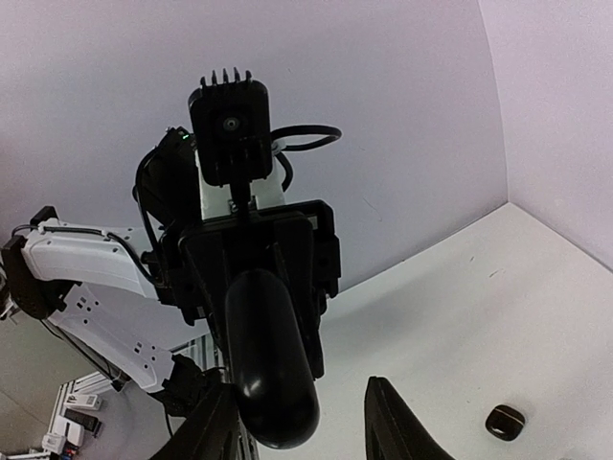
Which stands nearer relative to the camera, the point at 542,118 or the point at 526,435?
the point at 526,435

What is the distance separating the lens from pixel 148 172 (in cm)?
22.8

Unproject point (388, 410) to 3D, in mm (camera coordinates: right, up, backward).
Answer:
(23, -46, -74)

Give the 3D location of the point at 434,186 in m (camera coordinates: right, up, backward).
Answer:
(0.277, 0.091, -0.636)

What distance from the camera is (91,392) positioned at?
2.184 feet

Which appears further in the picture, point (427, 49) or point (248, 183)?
point (427, 49)

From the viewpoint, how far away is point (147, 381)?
411 mm

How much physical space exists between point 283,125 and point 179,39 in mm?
216

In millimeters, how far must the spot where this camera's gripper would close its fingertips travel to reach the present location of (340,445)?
424

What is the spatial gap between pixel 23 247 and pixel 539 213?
915mm

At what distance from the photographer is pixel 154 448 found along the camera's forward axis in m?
0.498

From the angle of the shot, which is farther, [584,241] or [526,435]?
[584,241]

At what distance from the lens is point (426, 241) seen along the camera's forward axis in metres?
0.694

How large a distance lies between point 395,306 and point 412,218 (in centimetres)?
18.6

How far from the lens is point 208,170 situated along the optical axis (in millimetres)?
151

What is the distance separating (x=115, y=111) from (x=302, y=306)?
47.4 centimetres

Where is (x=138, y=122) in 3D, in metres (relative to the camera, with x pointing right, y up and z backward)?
(-0.253, 0.170, -0.456)

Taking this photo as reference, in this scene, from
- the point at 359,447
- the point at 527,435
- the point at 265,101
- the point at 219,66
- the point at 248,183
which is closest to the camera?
the point at 265,101

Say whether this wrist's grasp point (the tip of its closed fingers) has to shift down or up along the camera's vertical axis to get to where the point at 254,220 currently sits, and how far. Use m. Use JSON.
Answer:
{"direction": "up", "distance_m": 0.057}

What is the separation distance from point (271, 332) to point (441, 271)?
598mm

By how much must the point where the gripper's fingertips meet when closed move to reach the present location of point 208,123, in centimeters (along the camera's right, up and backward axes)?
(-4.0, 10.0, -4.3)

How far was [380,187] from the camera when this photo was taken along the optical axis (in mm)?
608

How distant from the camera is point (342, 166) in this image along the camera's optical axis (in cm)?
57.1

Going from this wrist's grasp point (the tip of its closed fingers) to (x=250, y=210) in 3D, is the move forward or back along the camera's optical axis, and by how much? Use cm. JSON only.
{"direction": "forward", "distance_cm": 9.3}

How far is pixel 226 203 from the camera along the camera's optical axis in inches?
7.42

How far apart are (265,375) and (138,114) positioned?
491mm

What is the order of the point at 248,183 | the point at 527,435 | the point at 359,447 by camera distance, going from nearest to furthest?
1. the point at 248,183
2. the point at 527,435
3. the point at 359,447
